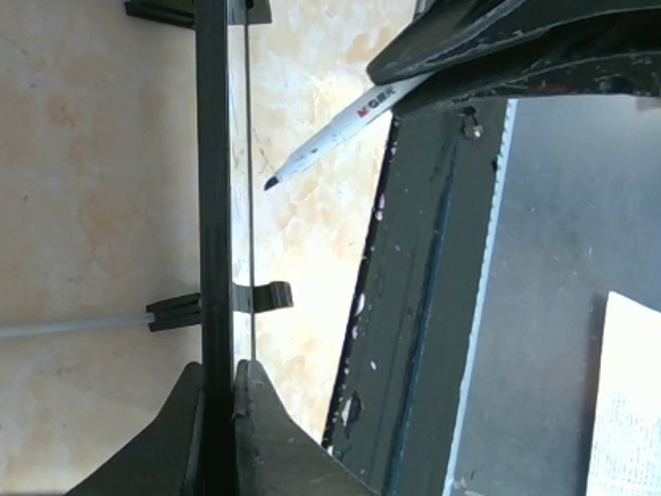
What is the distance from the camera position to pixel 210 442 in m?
0.095

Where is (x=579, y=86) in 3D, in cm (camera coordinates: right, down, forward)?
(7.4, -4.9, 22.5)

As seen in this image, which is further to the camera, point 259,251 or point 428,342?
point 428,342

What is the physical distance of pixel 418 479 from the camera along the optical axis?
17.80 inches

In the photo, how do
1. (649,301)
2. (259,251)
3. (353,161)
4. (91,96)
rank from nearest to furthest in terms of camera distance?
1. (91,96)
2. (259,251)
3. (353,161)
4. (649,301)

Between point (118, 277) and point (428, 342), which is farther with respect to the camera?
point (428, 342)

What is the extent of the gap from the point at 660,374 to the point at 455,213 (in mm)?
379

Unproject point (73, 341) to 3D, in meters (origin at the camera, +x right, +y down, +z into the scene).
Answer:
(-0.111, 0.040, 0.282)

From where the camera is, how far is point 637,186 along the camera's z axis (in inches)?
29.53

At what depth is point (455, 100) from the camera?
247 millimetres

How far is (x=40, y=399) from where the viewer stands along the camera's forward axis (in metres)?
0.268

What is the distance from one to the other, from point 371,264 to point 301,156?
0.181m

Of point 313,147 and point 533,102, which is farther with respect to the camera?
point 533,102

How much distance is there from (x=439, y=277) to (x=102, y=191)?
260mm

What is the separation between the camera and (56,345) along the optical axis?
0.276 meters

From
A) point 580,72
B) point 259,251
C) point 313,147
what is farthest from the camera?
point 259,251

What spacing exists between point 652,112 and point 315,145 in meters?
0.636

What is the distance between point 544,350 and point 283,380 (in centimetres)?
28.9

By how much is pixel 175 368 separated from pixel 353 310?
0.444 ft

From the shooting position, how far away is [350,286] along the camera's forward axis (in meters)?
0.420

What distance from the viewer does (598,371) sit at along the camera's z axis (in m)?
0.654

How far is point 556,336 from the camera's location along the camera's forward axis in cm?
60.2

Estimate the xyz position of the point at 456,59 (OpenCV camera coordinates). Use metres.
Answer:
(0.039, -0.060, 0.233)
